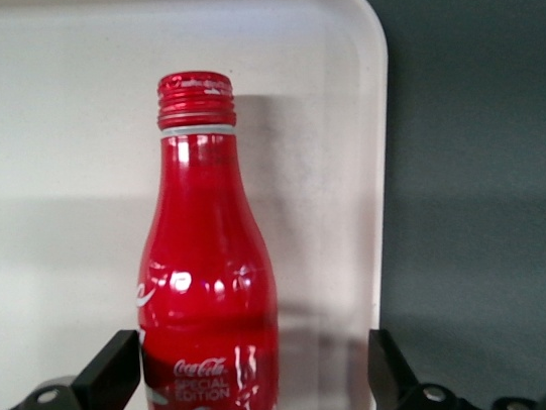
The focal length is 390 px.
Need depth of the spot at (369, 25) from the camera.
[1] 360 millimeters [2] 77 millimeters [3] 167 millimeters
3
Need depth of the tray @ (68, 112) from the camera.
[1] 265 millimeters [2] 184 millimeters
2
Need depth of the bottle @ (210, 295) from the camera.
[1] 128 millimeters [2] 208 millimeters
1
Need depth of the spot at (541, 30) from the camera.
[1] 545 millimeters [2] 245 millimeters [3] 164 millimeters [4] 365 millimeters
3
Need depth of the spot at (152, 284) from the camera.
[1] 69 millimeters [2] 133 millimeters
2
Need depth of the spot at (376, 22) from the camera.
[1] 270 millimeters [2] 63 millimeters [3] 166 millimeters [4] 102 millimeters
3
